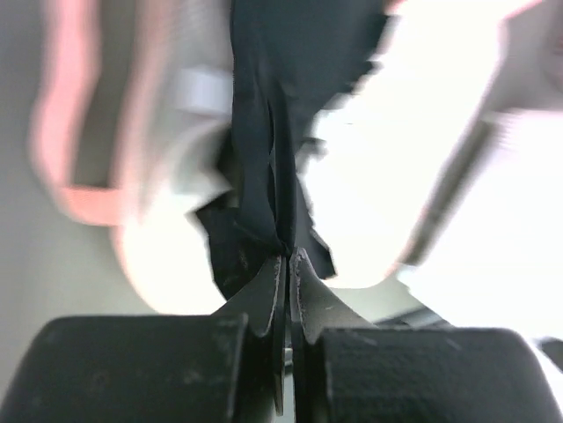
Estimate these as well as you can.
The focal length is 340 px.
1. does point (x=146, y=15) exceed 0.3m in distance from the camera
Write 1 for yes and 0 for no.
0
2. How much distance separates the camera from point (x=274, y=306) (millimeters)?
Somewhere near 85mm.
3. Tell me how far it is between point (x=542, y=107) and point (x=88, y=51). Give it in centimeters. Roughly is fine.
About 63cm apart.
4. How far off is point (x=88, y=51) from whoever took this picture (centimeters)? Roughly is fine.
Close to 18cm.
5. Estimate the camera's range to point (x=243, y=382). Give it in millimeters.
43mm, roughly.
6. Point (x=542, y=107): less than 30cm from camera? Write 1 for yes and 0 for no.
0
